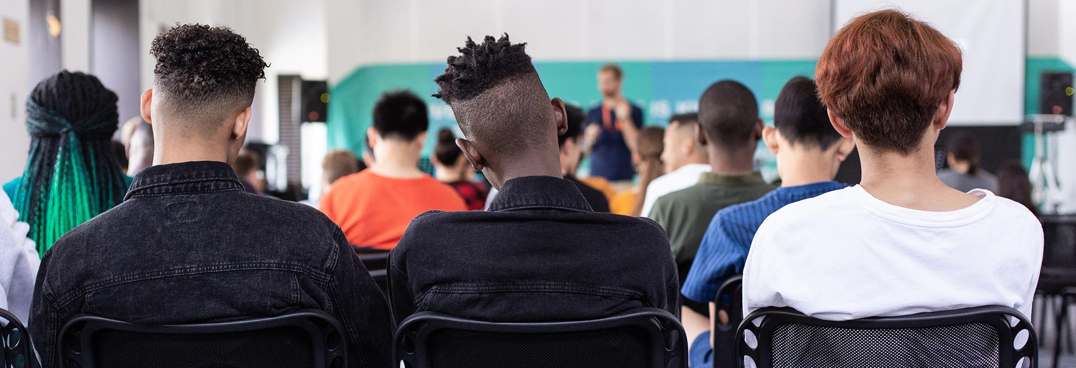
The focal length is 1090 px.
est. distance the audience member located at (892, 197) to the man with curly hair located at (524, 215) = 2 feet.
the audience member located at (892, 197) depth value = 6 feet.
